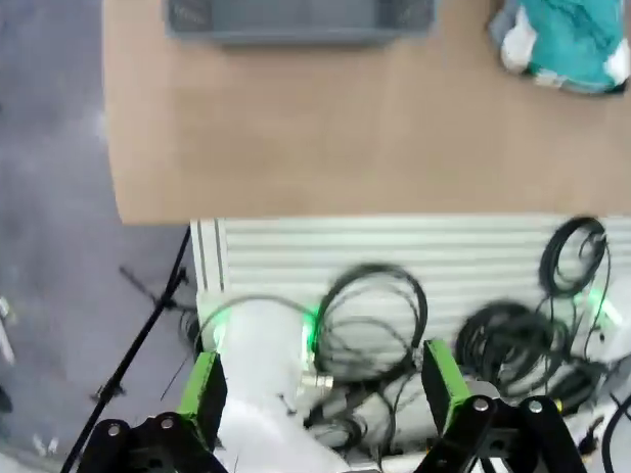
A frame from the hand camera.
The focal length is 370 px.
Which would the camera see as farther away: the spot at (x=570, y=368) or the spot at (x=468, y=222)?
Depth comparison of the spot at (x=570, y=368) and the spot at (x=468, y=222): the farther is the spot at (x=570, y=368).
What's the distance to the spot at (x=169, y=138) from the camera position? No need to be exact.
The spot at (x=169, y=138) sits 401 mm from the camera.
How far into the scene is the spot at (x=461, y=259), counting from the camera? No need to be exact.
The spot at (x=461, y=259) is at a depth of 626 mm.
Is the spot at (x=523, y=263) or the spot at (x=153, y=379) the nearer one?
In the depth comparison of the spot at (x=523, y=263) and the spot at (x=153, y=379), the closer one is the spot at (x=523, y=263).
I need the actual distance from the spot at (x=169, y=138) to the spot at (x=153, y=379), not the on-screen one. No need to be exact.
From the spot at (x=169, y=138) to the spot at (x=153, y=379) it is 1604 mm.
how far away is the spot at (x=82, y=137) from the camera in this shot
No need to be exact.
In this image, the depth of the spot at (x=82, y=137) is roughly 1221 mm.
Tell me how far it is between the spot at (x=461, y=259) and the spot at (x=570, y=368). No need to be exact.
The 3D distance between the spot at (x=461, y=259) and the spot at (x=570, y=368) comes to 494 mm.
